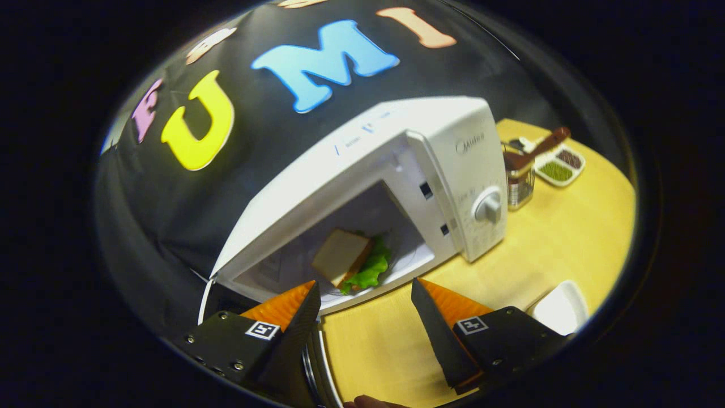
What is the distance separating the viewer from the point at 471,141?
0.12m

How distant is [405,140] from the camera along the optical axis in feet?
0.44

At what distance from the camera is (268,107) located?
34.0cm

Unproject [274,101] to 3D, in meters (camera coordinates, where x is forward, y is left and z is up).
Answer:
(0.338, 0.221, 0.302)

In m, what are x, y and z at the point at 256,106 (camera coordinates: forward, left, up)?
(0.327, 0.269, 0.291)

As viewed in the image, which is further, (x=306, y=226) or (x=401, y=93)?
(x=401, y=93)

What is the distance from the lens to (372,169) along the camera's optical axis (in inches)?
5.49

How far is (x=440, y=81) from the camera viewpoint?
0.36m

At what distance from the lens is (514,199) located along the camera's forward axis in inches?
9.38

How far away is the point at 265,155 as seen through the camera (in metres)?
0.40

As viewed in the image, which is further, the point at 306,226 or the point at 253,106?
the point at 253,106

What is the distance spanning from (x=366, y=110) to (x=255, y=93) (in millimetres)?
303

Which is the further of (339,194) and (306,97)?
(306,97)

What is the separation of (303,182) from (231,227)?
1.492 ft

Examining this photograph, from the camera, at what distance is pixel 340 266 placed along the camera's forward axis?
25.3 centimetres

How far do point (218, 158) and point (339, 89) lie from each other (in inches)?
14.85

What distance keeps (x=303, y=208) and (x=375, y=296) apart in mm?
266

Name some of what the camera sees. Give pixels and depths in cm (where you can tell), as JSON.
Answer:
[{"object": "light wooden table", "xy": [566, 243]}, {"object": "metal cup", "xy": [518, 184]}, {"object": "small divided dish", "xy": [561, 167]}, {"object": "white dish", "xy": [561, 309]}, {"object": "white microwave", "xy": [396, 158], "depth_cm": 14.0}]
